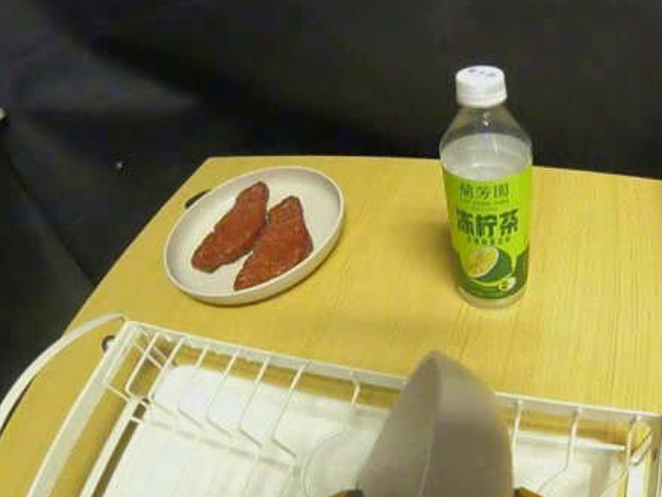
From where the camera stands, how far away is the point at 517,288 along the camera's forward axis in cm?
37.2

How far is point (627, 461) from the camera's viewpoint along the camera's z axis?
0.787 feet

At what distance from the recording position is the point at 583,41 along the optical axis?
1.417ft

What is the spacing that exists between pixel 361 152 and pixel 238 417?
0.441 meters

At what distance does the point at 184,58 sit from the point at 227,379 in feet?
1.656

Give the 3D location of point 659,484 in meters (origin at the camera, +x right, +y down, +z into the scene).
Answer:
(0.157, 0.132, 0.178)

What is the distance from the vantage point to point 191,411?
14.83 inches

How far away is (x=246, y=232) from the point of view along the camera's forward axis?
0.529m

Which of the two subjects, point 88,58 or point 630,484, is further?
point 88,58

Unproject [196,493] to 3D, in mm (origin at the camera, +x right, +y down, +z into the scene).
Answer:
(-110, 200, 318)

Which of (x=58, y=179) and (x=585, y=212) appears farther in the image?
(x=58, y=179)

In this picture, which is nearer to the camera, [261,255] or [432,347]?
[432,347]

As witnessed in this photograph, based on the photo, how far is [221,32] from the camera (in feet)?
1.905

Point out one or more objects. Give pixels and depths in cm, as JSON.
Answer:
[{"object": "dish rack", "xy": [165, 452], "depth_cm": 35.2}]

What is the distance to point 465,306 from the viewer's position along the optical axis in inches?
15.72

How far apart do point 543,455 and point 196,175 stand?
24.73 inches

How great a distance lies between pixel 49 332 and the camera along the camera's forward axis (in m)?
0.883

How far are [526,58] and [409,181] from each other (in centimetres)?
20.9
